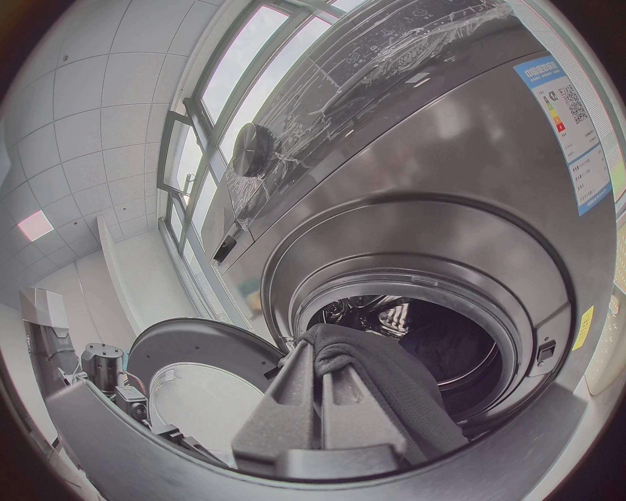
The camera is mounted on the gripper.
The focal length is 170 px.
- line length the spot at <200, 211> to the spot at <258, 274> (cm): 244.2
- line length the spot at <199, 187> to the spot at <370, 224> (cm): 237.0
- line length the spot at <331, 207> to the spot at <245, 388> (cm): 35.7
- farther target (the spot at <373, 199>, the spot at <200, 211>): spot at <200, 211>
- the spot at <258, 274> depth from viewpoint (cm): 25.6
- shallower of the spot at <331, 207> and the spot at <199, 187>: spot at <331, 207>
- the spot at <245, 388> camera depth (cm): 25.6
